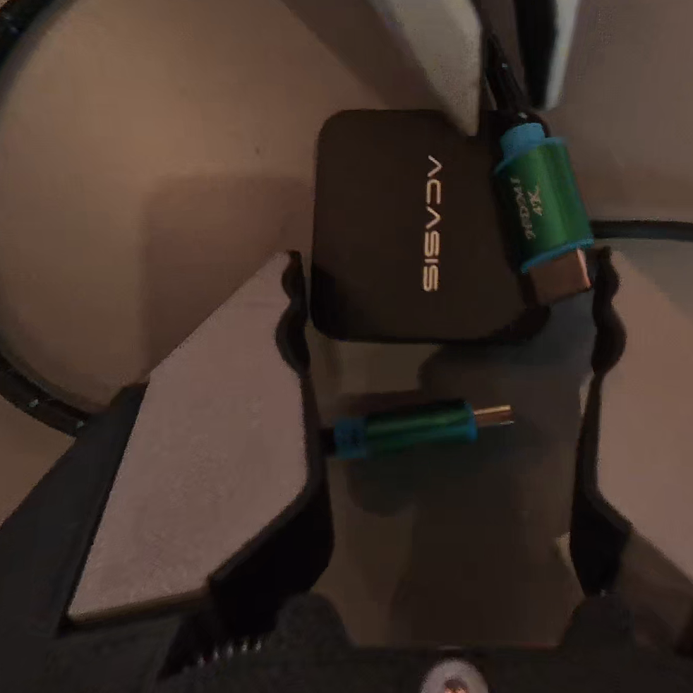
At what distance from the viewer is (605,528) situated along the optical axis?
67 mm

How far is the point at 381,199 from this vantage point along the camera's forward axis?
0.14 m

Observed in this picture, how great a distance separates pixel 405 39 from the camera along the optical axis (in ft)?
0.40

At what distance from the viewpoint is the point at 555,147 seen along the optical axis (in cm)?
12.2

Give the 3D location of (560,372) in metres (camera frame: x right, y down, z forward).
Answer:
(0.058, 0.006, 0.143)

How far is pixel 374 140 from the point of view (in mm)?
147

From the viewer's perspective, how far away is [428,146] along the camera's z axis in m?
0.14

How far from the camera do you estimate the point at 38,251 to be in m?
0.18

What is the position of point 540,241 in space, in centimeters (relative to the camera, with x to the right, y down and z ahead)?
(4.6, -2.4, 12.3)

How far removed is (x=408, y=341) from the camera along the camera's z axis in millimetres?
144

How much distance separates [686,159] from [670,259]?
0.094ft

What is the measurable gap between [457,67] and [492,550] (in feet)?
0.39

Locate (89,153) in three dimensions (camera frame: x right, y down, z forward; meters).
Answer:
(-0.071, -0.057, 0.178)

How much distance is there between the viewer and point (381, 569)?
0.498ft
